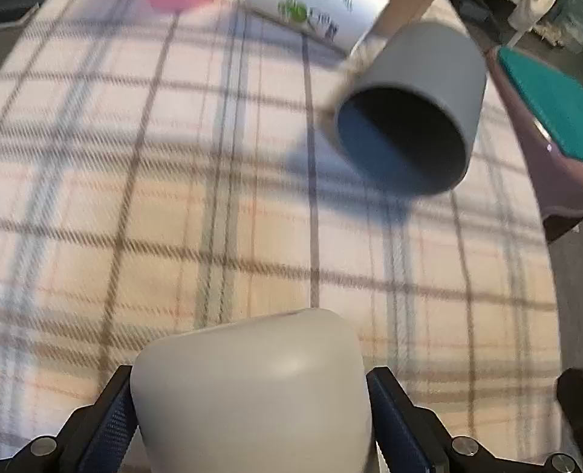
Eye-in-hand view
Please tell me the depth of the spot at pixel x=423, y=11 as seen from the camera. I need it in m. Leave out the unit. 0.254
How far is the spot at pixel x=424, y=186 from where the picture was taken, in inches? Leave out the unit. 7.7
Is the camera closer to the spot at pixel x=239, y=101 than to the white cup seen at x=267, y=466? no
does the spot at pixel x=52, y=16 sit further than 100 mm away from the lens yes
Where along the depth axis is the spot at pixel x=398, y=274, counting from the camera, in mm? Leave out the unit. 188
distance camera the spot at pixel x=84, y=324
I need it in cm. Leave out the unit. 14.1
